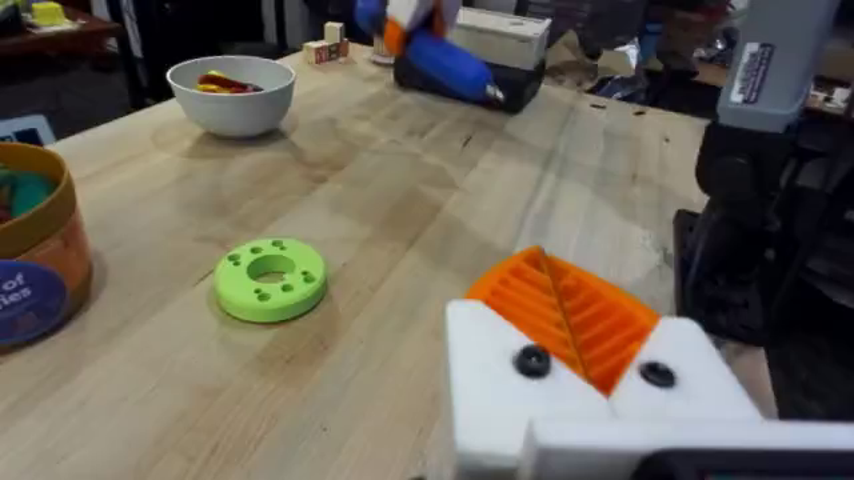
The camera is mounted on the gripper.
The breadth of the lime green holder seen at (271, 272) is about 8.5 cm.
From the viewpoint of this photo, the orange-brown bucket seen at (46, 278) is 32.2 cm away.
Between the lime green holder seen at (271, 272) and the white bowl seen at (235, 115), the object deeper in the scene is the white bowl.
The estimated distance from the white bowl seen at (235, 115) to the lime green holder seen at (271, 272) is 25.2 cm.
